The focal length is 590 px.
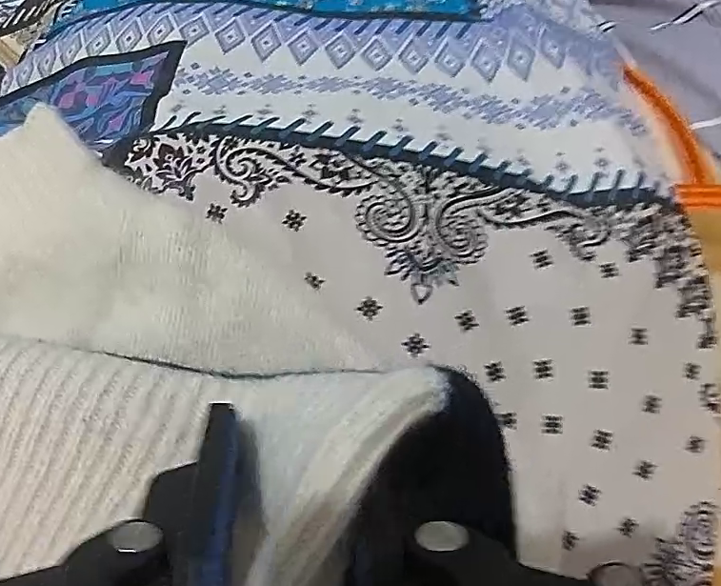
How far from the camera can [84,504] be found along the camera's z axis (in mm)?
108

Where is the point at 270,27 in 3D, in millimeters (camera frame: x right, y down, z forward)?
(-41, -129, 263)

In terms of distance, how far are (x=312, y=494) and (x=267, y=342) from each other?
0.244 feet

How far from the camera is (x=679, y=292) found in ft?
0.655

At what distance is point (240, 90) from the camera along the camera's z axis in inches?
9.19

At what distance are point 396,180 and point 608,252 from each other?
8.3 centimetres

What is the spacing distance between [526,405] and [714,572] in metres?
0.097

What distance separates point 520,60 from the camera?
256mm

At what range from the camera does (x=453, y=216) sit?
0.206 metres

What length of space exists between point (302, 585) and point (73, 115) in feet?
0.762

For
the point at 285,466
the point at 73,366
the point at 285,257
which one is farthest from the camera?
the point at 285,257

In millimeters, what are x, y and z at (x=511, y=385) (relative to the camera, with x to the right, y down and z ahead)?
(50, 30, 187)

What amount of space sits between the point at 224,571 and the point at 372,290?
0.124 m

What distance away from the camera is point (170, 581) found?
0.072 metres

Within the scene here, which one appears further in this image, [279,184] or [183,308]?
[279,184]

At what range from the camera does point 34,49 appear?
0.288 m

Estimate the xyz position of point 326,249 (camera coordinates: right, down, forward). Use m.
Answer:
(-0.011, -0.014, 0.193)

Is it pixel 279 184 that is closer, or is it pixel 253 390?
pixel 253 390

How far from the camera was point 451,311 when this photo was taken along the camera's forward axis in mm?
192

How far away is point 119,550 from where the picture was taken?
0.073 meters

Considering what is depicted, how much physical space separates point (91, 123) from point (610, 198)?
0.217m

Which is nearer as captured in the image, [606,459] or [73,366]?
[73,366]

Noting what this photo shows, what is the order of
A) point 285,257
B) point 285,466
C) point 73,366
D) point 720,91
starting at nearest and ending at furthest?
point 285,466 < point 73,366 < point 285,257 < point 720,91
